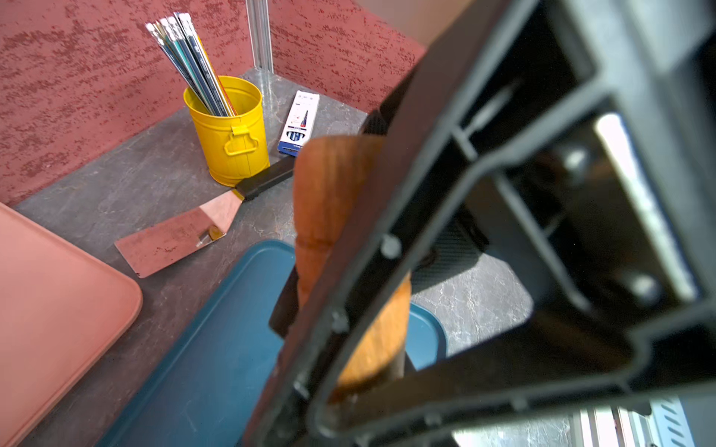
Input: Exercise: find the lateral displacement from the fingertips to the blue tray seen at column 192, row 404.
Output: 151 mm to the left
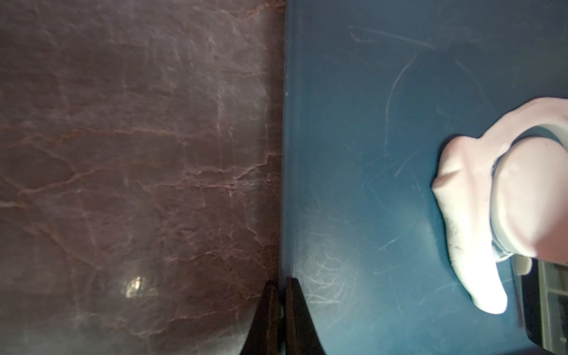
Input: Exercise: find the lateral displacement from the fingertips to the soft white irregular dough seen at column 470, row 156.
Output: 104 mm to the right
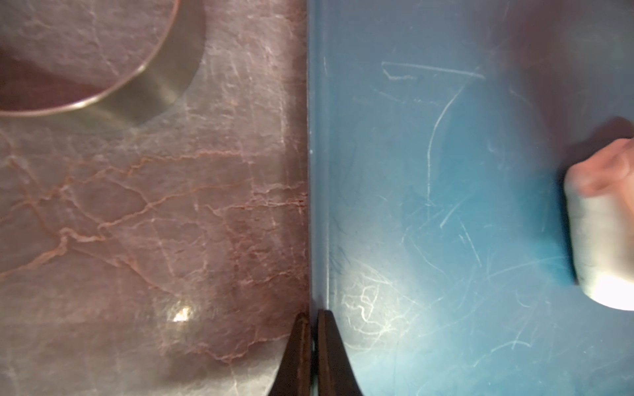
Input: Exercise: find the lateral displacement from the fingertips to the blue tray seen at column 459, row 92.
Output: 66 mm to the right
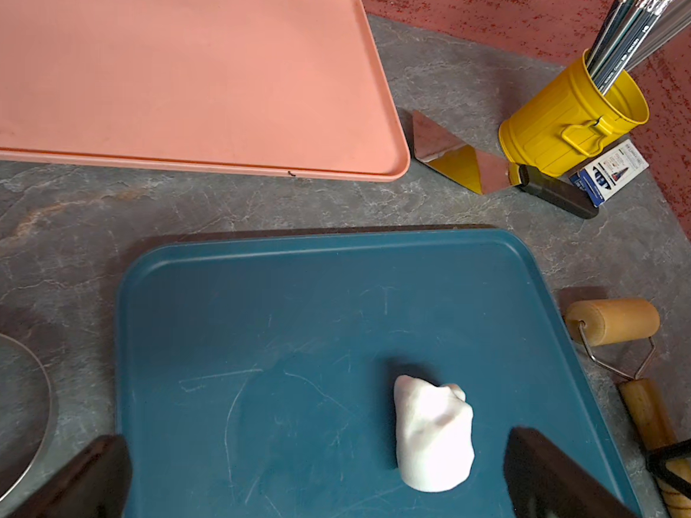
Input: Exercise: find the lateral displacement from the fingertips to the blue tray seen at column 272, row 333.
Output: 31 mm to the left
